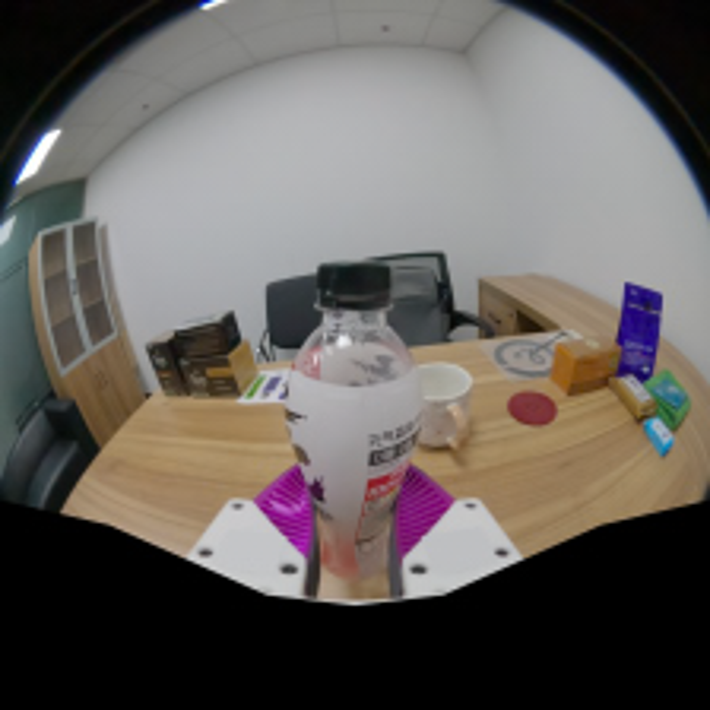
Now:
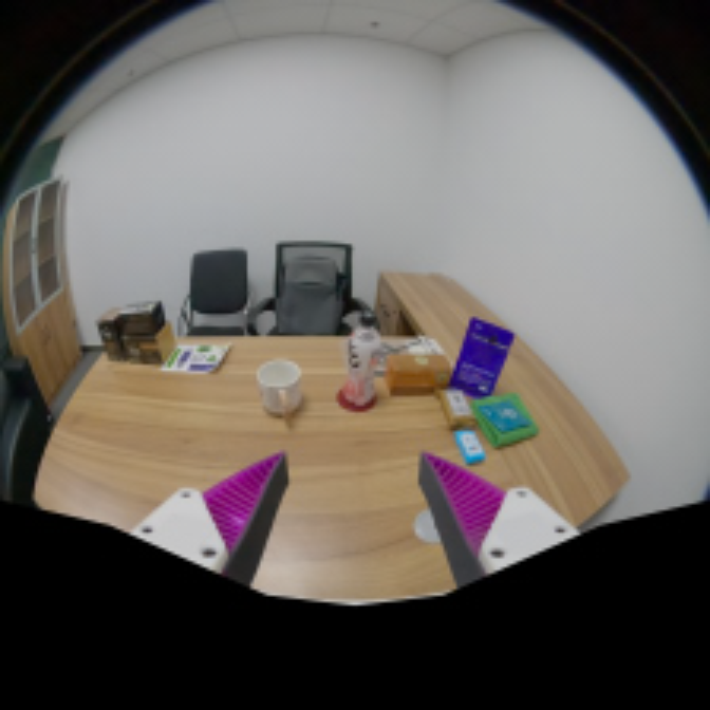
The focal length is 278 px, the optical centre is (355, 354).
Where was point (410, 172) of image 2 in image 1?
[478, 171]
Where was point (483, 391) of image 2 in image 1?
[645, 372]
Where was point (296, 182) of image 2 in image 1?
[365, 196]
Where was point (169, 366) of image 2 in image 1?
[250, 397]
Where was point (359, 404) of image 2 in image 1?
[539, 413]
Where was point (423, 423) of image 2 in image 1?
[612, 421]
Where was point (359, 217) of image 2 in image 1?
[440, 225]
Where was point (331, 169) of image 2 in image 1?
[399, 178]
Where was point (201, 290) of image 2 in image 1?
[280, 322]
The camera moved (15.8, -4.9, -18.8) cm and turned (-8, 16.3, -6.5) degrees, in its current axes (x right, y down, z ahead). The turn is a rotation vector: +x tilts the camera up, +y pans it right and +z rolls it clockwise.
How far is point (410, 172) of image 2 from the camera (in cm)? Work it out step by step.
In image 1: (478, 171)
Lens distortion: too large to triangulate
Estimated depth ≈ 152.3 cm
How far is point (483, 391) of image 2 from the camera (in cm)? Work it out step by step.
In image 1: (645, 372)
Lens distortion: too large to triangulate
Estimated depth ≈ 65.4 cm
